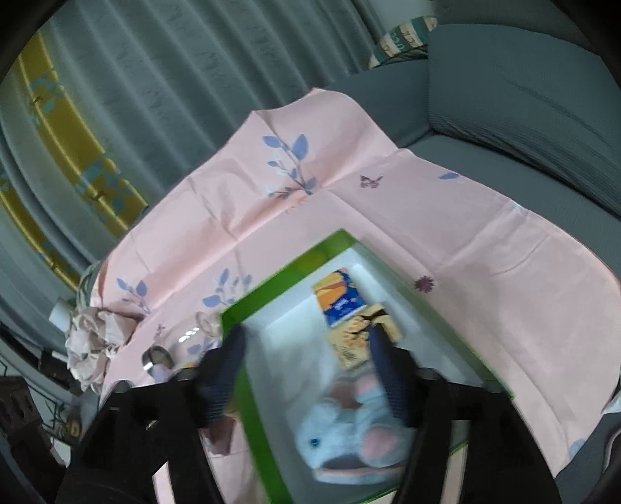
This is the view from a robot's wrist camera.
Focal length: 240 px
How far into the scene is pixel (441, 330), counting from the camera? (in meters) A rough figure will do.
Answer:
Roughly 0.18 m from the viewpoint.
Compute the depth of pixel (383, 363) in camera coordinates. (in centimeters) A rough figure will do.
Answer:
Pixel (383, 363) sits about 9 cm away.
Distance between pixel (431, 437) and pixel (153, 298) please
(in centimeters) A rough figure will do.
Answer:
About 74 cm.
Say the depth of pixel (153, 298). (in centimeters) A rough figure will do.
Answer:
It's about 60 cm away.
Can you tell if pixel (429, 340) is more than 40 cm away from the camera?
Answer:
Nope
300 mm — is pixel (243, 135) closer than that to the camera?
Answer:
Nope
